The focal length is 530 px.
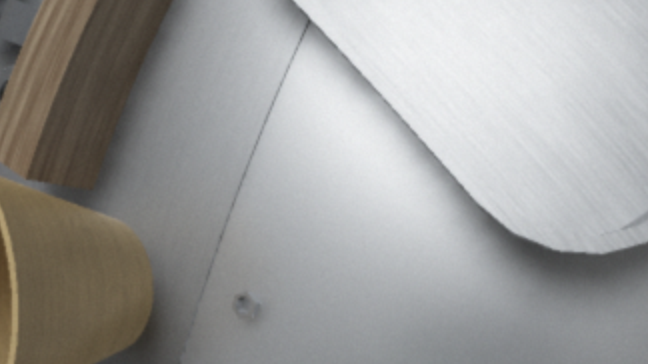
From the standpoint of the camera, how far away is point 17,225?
5.75 inches

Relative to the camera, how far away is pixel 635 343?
6.11 inches

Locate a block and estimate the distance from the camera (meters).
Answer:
(85, 55), 0.205 meters

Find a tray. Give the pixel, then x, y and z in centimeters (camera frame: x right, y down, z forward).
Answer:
(575, 23), at (8.9, -6.0, 17.3)

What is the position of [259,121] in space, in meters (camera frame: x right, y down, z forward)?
(-0.026, -0.024, 0.212)

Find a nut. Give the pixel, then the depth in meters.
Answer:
(253, 305), 0.199 meters

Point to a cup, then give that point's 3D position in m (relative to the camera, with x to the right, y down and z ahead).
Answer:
(55, 281), at (-0.087, 0.029, 0.155)

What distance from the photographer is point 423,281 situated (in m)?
0.18

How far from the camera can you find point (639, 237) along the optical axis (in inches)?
5.17

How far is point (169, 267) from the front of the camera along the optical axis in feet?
0.72

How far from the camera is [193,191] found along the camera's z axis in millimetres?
218

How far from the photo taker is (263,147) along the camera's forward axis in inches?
8.33

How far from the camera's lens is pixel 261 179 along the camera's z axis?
210 mm
